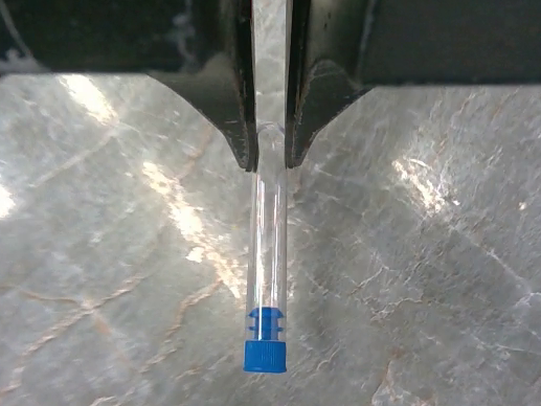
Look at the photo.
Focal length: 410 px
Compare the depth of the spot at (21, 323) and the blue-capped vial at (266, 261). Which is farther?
The spot at (21, 323), it's more distant.
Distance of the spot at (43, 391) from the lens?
Somewhere near 18.1 centimetres.
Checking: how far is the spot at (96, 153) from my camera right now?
Around 20.2 centimetres.
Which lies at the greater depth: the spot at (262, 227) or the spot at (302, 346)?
My answer is the spot at (302, 346).
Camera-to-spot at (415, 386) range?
It's about 15.6 centimetres away.
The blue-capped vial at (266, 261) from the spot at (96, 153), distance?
About 11.5 centimetres, straight-line.
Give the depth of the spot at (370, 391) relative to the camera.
Roughly 15.8 centimetres.
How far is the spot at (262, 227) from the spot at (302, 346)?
I get 5.7 centimetres.
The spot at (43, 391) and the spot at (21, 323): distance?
Close to 3.3 centimetres.
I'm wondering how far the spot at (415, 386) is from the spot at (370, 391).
Straight line: 1.7 centimetres.
